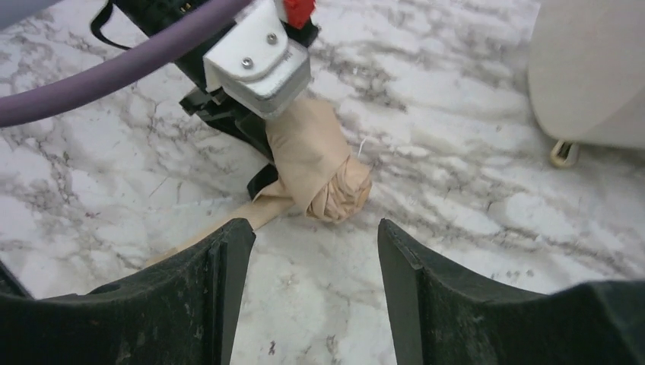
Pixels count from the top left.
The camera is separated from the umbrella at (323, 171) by 27.5 centimeters.
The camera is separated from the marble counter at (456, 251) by 30.1 centimeters.
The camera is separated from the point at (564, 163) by 33.7 centimeters.
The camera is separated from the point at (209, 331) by 9.9 centimeters.
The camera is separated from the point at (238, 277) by 13.0 centimeters.
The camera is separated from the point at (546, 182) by 33.8 centimeters.
